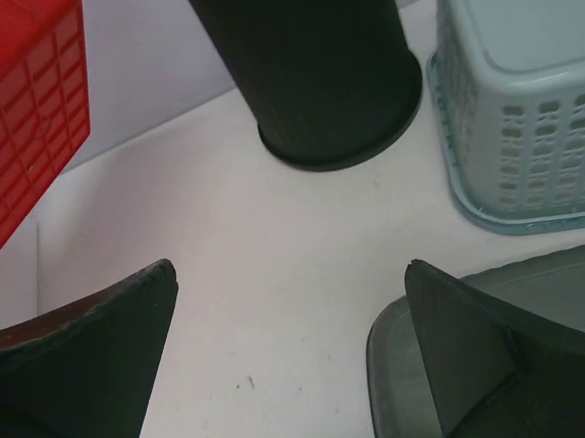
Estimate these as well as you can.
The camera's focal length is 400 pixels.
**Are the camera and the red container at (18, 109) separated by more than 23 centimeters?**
Yes

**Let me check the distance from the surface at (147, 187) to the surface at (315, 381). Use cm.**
41.2 centimeters

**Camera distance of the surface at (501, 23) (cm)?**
29.2 centimeters

